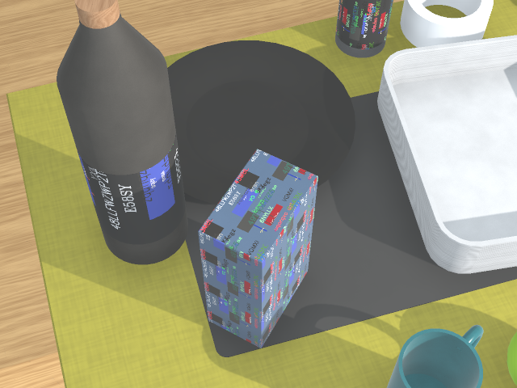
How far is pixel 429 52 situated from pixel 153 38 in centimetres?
147.9

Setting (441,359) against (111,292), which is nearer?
(441,359)

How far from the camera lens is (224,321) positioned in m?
0.741

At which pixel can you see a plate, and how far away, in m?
(256,112), 0.904 m

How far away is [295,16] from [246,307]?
68.51 inches

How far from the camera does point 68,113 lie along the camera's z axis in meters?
0.628

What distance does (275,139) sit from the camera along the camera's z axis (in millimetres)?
882

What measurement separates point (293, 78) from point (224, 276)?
0.340m

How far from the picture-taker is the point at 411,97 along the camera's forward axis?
3.013 feet

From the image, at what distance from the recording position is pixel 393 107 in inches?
33.57

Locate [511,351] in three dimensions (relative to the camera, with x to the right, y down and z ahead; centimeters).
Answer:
(22.5, 13.9, 70.0)

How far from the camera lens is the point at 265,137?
2.897ft

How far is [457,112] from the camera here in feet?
2.971

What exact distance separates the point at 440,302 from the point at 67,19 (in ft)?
5.917

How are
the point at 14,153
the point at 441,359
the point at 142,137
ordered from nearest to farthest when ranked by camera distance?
the point at 142,137
the point at 441,359
the point at 14,153

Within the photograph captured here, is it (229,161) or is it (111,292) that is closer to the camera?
(111,292)

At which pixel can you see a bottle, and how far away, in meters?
(124, 133), 0.624 meters

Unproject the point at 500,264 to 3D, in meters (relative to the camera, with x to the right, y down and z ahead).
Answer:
(0.241, 0.070, 0.786)

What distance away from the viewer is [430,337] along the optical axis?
66.2 centimetres
